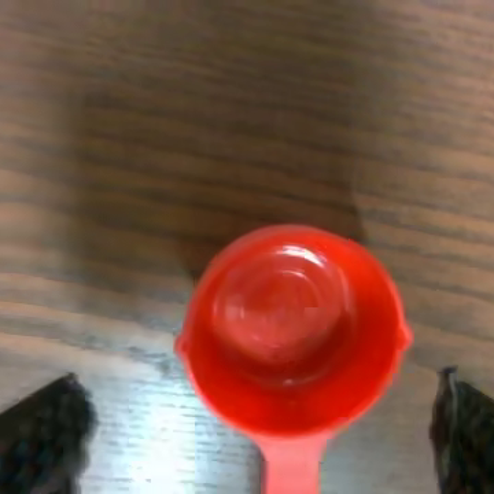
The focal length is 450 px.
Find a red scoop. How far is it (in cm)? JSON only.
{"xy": [292, 343], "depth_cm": 15.1}
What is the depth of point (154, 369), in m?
0.158
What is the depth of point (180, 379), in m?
0.159
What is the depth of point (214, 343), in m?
0.142
